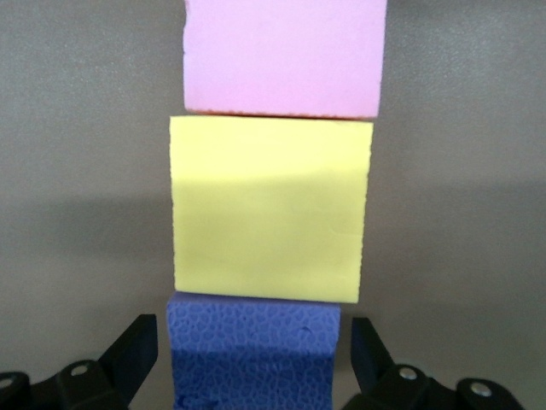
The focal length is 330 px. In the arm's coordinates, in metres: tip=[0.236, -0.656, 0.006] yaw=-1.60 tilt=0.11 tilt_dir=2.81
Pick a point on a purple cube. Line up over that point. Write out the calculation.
Purple cube: at (252, 350)
Spot straight below the gripper: (254, 333)
Offset right in the image ≈ 0.003 m
Offset up in the image ≈ 0.016 m, ignoring height (the point only appears below the landing spot because of the viewpoint)
Image right, in the arm's axes = (cos(yaw), sin(yaw)) = (cos(-1.60), sin(-1.60)) = (-0.029, -1.000)
Image up, in the arm's axes = (-sin(yaw), cos(yaw)) = (1.000, -0.029)
Move = offset right × image right + offset up × image up = 0.003 × (-0.029, -1.000) + 0.016 × (1.000, -0.029) = (0.016, -0.003) m
Target = tip + move = (0.236, -0.656) + (0.016, -0.003) = (0.252, -0.659) m
Length of the move = √(0.016² + (-0.003)²) = 0.016 m
Lined up to begin with (within 0.02 m)? 0.016 < 0.02, so yes
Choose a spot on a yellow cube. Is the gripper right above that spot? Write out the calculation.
Yellow cube: at (271, 209)
Spot straight below the gripper: (254, 333)
Offset right in the image ≈ 0.011 m
Offset up in the image ≈ 0.070 m
Image right, in the arm's axes = (cos(yaw), sin(yaw)) = (cos(-1.60), sin(-1.60)) = (-0.029, -1.000)
Image up, in the arm's axes = (-sin(yaw), cos(yaw)) = (1.000, -0.029)
Move = offset right × image right + offset up × image up = 0.011 × (-0.029, -1.000) + 0.070 × (1.000, -0.029) = (0.070, -0.013) m
Target = tip + move = (0.236, -0.656) + (0.070, -0.013) = (0.306, -0.669) m
Length of the move = √(0.070² + (-0.013)²) = 0.071 m
Lined up (within 0.02 m)? 0.071 ≥ 0.02, so no
